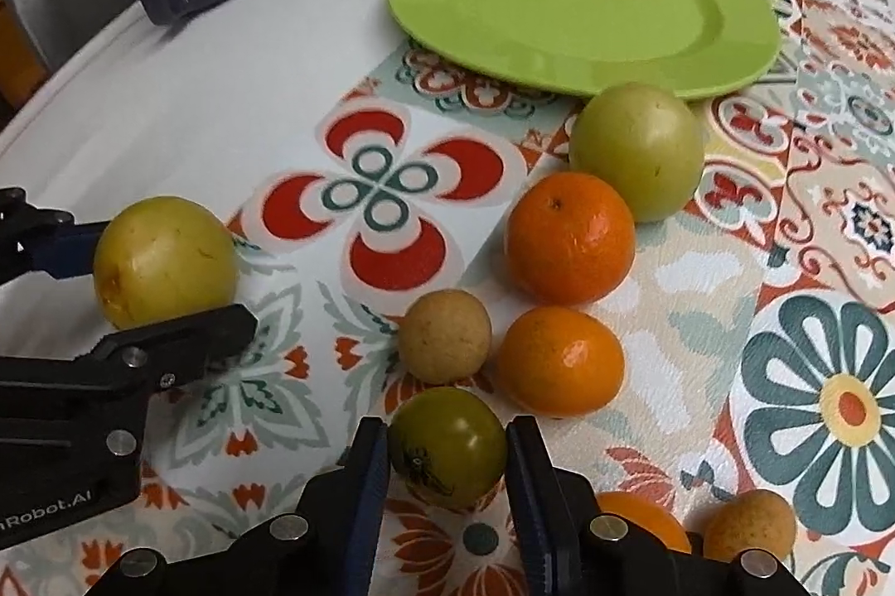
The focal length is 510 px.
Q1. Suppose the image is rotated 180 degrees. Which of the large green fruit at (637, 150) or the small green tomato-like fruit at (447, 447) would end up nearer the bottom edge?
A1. the large green fruit

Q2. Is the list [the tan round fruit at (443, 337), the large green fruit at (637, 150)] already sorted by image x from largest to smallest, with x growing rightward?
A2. no

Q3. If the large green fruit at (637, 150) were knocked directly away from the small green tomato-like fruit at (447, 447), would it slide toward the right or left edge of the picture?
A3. right

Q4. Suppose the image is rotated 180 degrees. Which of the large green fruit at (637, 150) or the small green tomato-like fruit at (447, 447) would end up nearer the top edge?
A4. the small green tomato-like fruit

